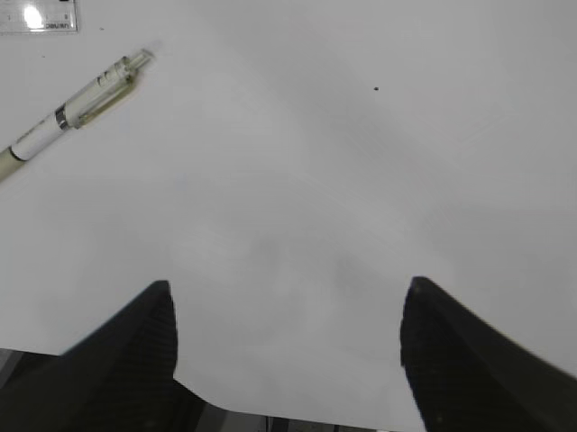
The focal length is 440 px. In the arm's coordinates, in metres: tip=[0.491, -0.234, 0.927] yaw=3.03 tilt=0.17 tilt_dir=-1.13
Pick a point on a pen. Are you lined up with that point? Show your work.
Pen: at (72, 112)
Spot straight below the gripper: (302, 176)
Error right in the image ≈ -0.126 m
Error up in the image ≈ 0.035 m
Image right, in the arm's axes = (cos(yaw), sin(yaw)) = (cos(3.03), sin(3.03)) = (-0.994, 0.111)
Image up, in the arm's axes = (-sin(yaw), cos(yaw)) = (-0.111, -0.994)
Move = error right × image right + error up × image up = -0.126 × (-0.994, 0.111) + 0.035 × (-0.111, -0.994) = (0.121, -0.049) m
Target = tip + move = (0.491, -0.234) + (0.121, -0.049) = (0.612, -0.283) m
Distance to move = √(0.121² + (-0.049)²) = 0.131 m
Lined up (within 0.02 m)? 0.131 ≥ 0.02, so no
